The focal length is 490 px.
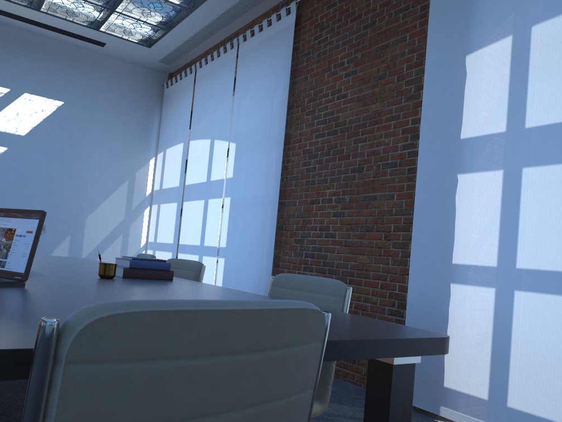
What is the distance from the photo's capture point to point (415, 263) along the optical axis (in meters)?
3.62

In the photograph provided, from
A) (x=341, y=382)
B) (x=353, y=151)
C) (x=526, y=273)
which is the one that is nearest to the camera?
(x=526, y=273)

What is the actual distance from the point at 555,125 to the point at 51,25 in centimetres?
681

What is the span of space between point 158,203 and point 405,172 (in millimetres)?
5120

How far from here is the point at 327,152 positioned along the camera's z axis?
4.76 m

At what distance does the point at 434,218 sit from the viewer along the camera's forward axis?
3533 mm

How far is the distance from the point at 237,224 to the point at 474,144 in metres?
3.16

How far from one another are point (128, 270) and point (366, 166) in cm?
237

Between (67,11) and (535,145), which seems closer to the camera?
(535,145)

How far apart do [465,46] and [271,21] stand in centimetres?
307

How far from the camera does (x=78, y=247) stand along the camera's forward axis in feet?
25.2

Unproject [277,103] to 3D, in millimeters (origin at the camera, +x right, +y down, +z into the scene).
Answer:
(-34, -1182, 5459)

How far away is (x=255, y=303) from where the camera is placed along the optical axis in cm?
78

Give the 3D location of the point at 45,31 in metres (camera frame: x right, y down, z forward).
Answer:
(-3.47, -2.64, 7.37)

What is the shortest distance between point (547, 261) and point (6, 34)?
25.0ft

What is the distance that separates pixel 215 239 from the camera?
6266 millimetres

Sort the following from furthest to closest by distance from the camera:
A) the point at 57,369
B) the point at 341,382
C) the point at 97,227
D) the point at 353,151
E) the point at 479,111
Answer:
1. the point at 97,227
2. the point at 353,151
3. the point at 341,382
4. the point at 479,111
5. the point at 57,369

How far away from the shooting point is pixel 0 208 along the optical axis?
1.93 metres

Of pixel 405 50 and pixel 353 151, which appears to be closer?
pixel 405 50

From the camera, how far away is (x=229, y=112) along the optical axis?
638cm

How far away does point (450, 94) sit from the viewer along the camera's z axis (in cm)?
357

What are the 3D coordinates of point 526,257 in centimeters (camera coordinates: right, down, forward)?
(148, 28, 294)

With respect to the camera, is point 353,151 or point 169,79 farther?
point 169,79
